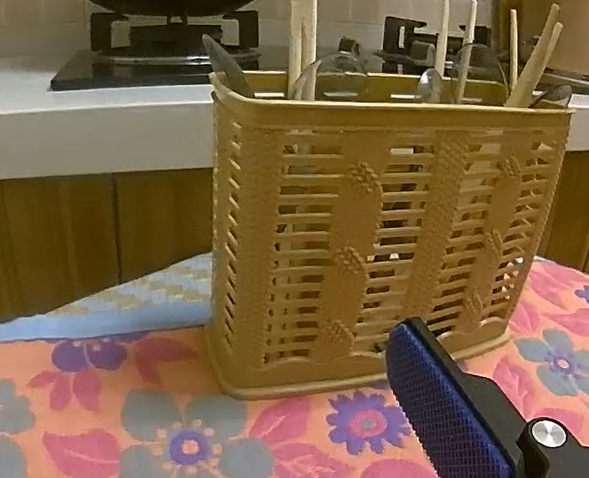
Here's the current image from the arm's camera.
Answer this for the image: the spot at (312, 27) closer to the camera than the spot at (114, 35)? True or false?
True.
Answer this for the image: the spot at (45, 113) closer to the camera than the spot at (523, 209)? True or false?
False.
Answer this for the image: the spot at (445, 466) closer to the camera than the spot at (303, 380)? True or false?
True.
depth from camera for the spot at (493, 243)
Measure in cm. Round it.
The camera is separated from the spot at (493, 243) by 26 centimeters.
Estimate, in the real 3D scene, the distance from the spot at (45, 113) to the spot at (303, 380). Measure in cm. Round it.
The real-world distance between the spot at (45, 113) and the spot at (303, 380) is approximately 25 centimeters.
